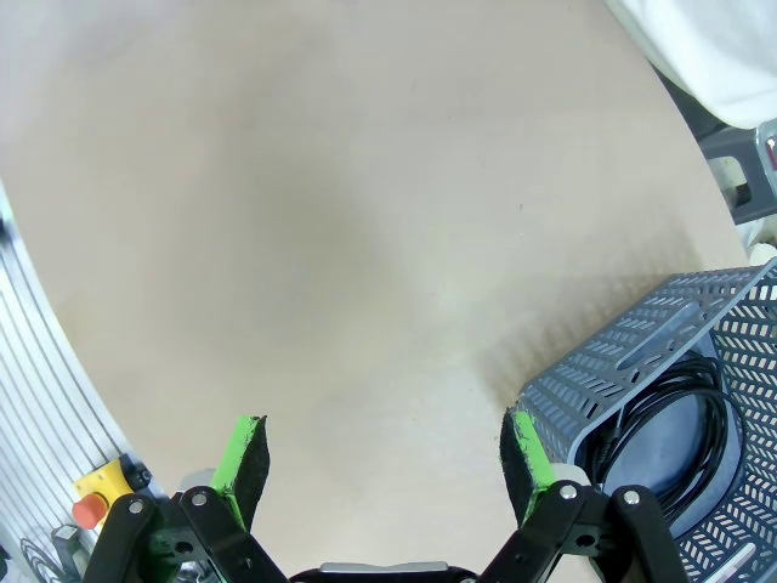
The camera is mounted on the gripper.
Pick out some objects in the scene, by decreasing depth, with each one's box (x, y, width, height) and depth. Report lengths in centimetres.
black coiled cable: [586, 352, 161, 173], 31.8 cm
gray plastic basket: [517, 260, 260, 322], 29.4 cm

